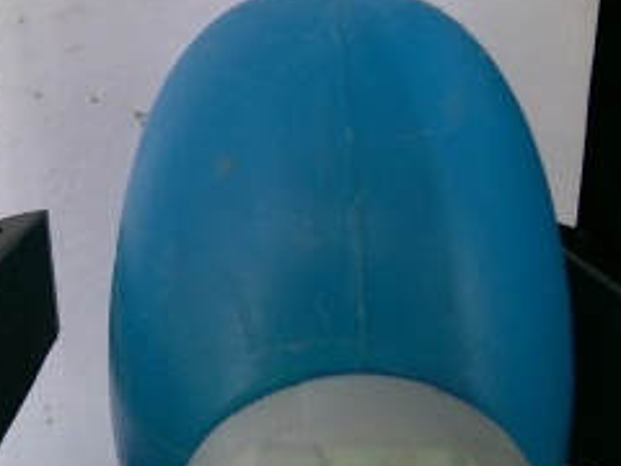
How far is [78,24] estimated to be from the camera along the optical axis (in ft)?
0.637

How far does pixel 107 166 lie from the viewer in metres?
0.209

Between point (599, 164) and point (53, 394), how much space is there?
0.293m

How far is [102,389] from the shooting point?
235mm

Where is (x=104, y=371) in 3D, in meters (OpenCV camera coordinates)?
(-0.089, 0.060, 0.233)

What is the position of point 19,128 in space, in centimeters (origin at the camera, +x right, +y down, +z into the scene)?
(-11.3, -4.1, 20.2)

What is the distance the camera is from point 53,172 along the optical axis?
0.208m

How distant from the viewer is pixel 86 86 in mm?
200

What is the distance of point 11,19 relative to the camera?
0.627 feet

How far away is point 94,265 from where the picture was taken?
8.65 inches

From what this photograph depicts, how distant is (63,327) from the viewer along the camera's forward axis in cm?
22.5

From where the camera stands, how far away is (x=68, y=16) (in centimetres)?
19.3

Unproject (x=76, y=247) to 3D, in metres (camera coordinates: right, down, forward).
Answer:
(-0.095, 0.006, 0.217)

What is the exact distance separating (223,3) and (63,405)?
0.182m

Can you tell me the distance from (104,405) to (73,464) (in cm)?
3.6
